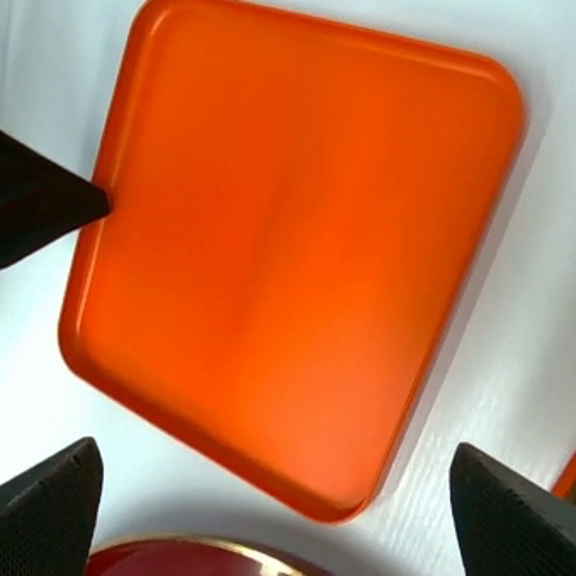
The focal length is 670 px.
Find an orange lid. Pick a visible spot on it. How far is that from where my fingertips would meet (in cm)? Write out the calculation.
Where the fingertips would meet: pixel (273, 453), depth ~ 14.9 cm
Orange lid: pixel (301, 169), depth ~ 27.2 cm
Ahead = object depth - fingertip depth = 27.2 - 14.9 = 12.3 cm
Right of the fingertips ~ 0.9 cm
Down from the fingertips ~ -10.1 cm
Distance = sqrt(ahead**2 + right**2 + down**2) = sqrt(12.3**2 + 0.9**2 + (-10.1)**2) = 15.9 cm
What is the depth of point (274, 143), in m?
0.277
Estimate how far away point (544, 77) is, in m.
0.222
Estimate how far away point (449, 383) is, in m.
0.249
